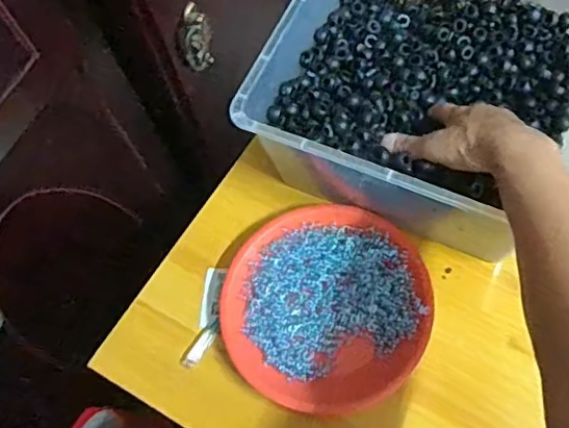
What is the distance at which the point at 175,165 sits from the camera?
2.469ft

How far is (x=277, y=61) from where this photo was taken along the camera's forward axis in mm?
556

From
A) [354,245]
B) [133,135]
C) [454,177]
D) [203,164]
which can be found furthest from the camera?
[203,164]

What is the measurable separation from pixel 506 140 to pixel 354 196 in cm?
19.6

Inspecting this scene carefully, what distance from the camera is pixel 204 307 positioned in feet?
1.922

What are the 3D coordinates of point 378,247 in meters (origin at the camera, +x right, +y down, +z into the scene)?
(0.093, 0.032, 0.569)

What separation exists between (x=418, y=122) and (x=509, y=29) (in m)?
0.150

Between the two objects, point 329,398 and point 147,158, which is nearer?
point 329,398

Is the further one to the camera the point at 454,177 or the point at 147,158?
the point at 147,158

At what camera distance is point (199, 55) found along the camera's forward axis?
65.4 centimetres

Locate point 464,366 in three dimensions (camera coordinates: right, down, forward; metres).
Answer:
(0.173, 0.145, 0.546)

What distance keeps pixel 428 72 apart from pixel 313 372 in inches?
12.63

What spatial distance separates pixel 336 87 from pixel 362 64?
0.144 ft

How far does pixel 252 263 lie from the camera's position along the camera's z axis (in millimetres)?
578

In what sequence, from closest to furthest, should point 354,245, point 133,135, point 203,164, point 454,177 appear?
point 454,177, point 354,245, point 133,135, point 203,164

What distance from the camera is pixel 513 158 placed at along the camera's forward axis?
424 mm

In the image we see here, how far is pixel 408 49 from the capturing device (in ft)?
1.989

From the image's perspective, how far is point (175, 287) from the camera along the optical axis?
23.41 inches

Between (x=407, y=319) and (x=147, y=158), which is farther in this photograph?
(x=147, y=158)

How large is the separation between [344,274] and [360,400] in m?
0.117

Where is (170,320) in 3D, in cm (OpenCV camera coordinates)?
(-10.8, 10.2, 58.2)

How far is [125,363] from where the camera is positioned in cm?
56.1

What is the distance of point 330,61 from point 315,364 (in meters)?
0.302
